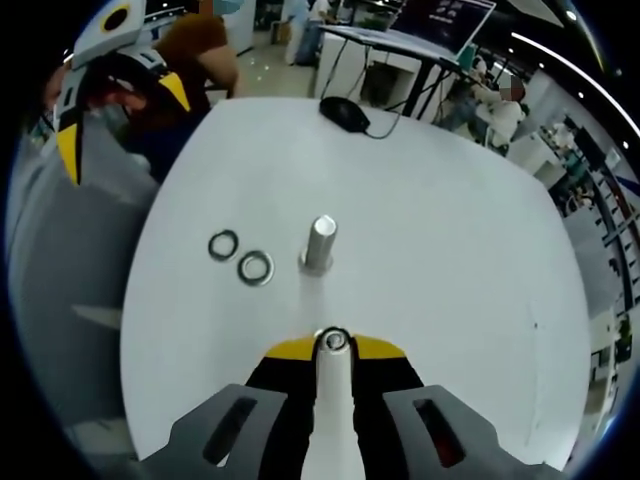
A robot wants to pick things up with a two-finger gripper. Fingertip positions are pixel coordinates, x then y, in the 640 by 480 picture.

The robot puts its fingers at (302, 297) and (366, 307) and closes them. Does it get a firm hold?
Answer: No

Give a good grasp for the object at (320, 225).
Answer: [[290, 238], [348, 251]]

